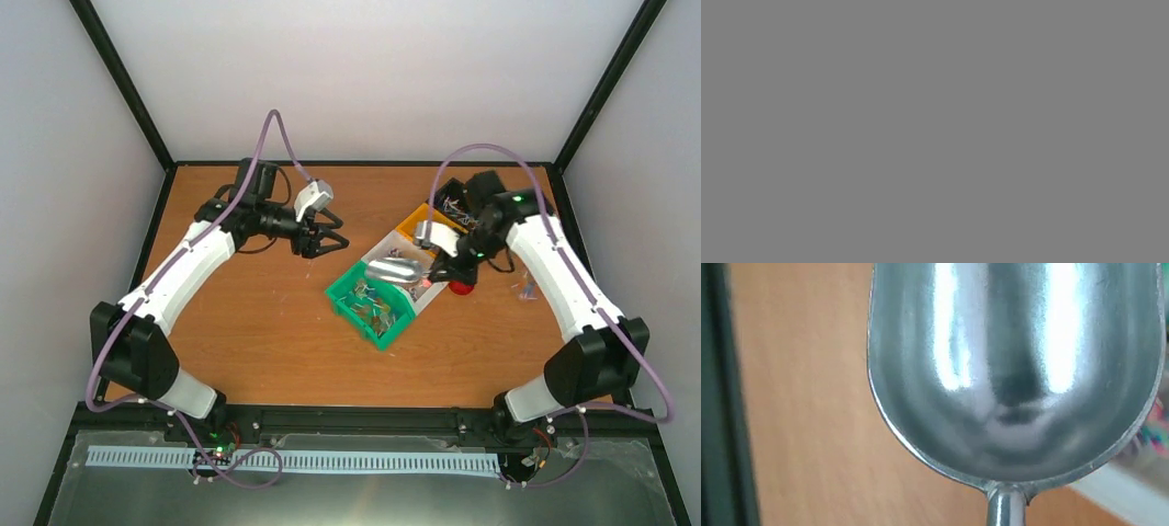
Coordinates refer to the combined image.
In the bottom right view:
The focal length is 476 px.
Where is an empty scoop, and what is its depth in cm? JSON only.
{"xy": [1014, 313], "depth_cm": 10.4}
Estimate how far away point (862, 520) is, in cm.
31.3
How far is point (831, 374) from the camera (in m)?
0.325
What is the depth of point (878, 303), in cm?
10.3
